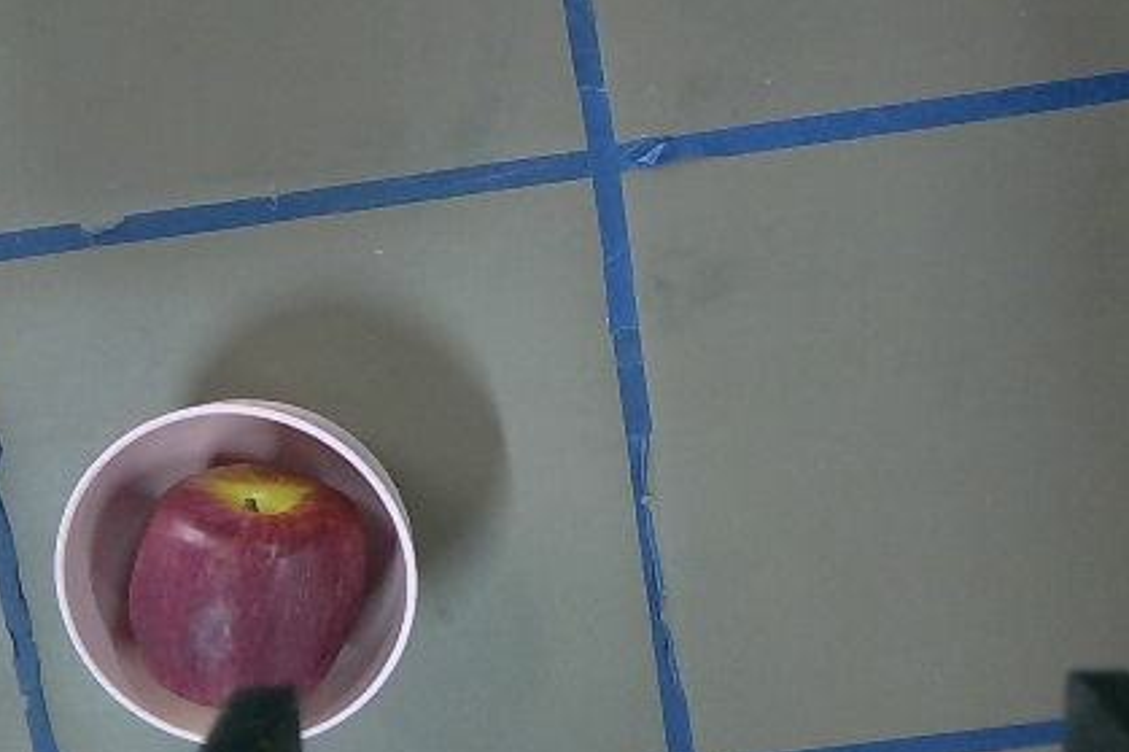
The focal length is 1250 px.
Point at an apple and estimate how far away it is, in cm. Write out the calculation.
Location: (249, 564)
Endpoints: (208, 702), (285, 469)
Apparent size = √((285 − 208)² + (702 − 469)²) = 245 px
Actual size ≈ 8.0 cm
Depth = focal length × actual size ÷ apparent size = 1250 × 8.0 ÷ 245 = 40.8 cm
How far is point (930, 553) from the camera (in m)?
0.461
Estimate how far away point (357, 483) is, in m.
0.449
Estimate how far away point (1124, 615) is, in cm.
46.4
